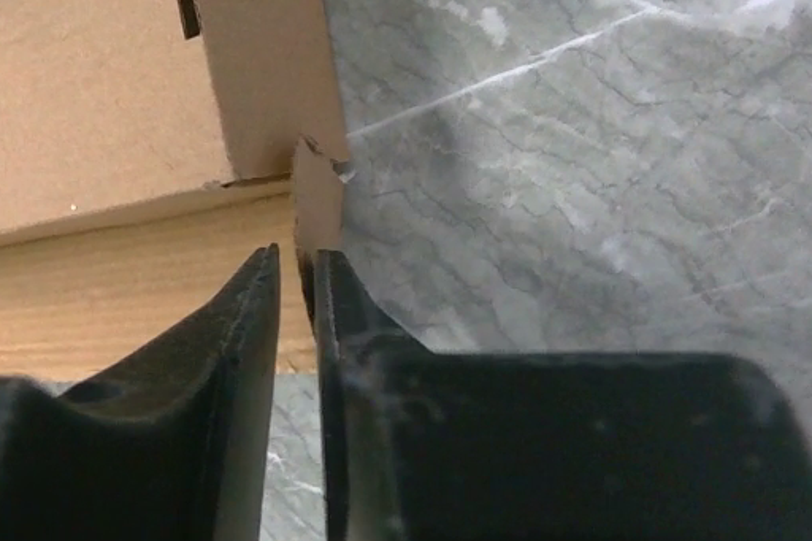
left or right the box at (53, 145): Left
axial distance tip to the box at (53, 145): 3 cm
